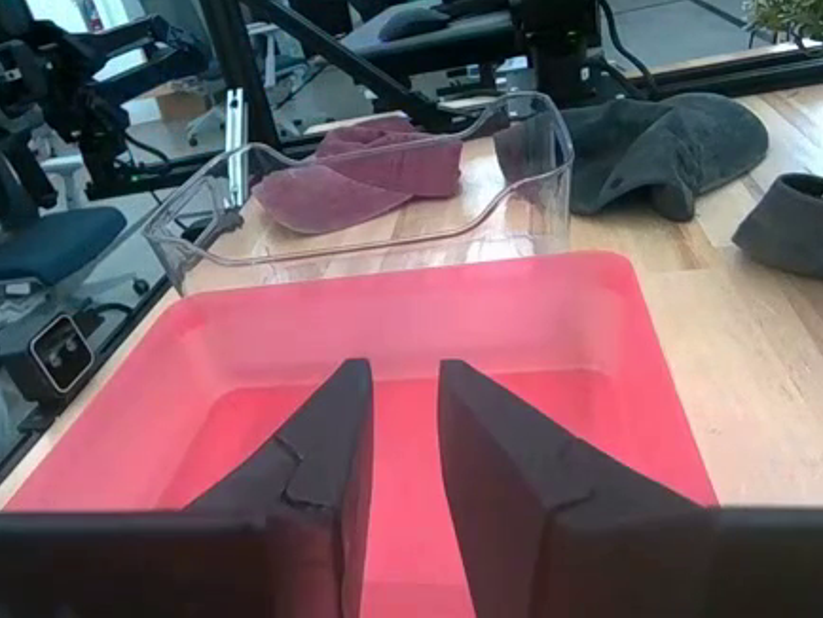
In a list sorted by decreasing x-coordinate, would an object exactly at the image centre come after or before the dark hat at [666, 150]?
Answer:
after
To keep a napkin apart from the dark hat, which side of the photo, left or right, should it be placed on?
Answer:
left
